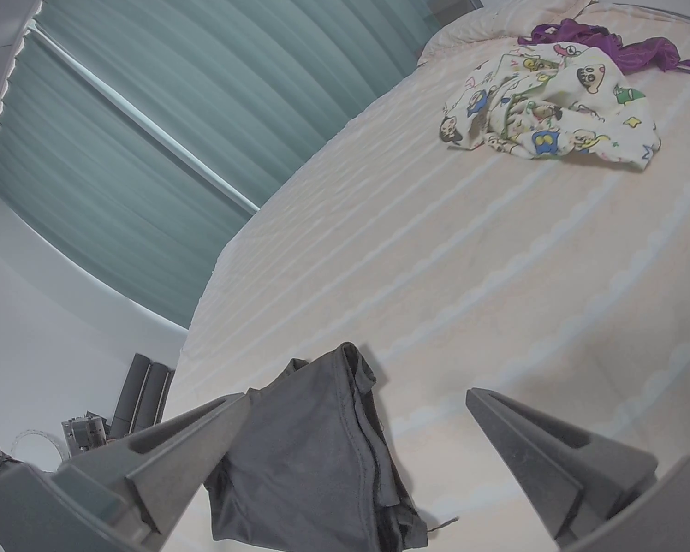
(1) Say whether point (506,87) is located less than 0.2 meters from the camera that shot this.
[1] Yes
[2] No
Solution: [2] No
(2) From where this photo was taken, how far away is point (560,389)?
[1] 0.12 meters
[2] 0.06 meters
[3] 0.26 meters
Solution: [1] 0.12 meters
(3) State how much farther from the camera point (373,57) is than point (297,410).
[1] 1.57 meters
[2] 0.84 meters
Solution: [2] 0.84 meters
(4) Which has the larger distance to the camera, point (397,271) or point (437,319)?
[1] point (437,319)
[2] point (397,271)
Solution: [2] point (397,271)
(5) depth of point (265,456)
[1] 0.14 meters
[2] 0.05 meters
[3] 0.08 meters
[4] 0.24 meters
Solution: [4] 0.24 meters
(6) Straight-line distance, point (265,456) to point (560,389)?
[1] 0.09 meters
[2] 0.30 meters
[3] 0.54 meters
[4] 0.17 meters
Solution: [2] 0.30 meters
